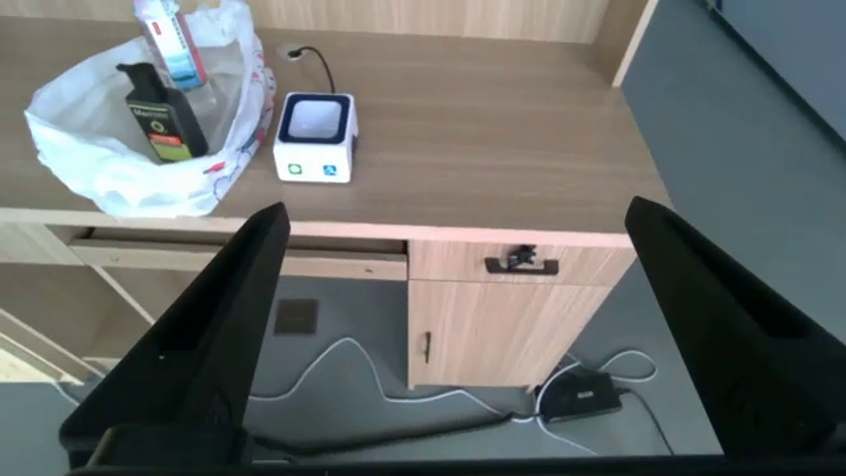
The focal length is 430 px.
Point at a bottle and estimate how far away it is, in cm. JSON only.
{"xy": [156, 103], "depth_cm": 53.0}
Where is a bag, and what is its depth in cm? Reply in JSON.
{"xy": [95, 151], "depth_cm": 47.2}
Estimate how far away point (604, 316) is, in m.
1.326
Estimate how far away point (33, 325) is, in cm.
87.4
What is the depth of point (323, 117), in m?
0.591
